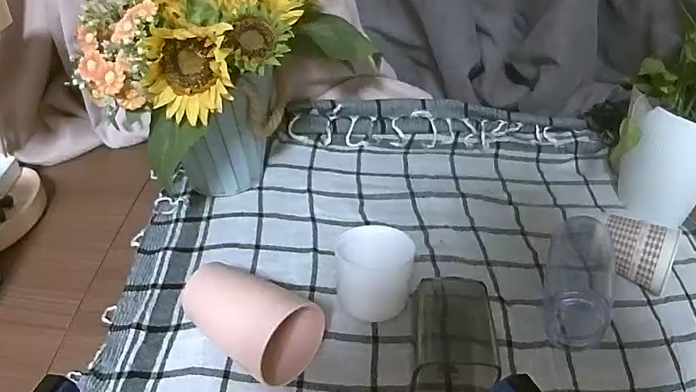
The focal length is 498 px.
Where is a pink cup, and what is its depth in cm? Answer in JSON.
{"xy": [256, 324], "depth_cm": 35.9}
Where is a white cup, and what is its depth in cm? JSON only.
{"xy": [374, 272], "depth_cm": 39.0}
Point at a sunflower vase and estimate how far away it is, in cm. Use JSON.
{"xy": [223, 158], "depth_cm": 56.0}
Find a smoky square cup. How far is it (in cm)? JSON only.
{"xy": [453, 352], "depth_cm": 39.8}
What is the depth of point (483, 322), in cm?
41.7
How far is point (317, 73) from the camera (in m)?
0.647
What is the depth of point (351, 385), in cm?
38.7
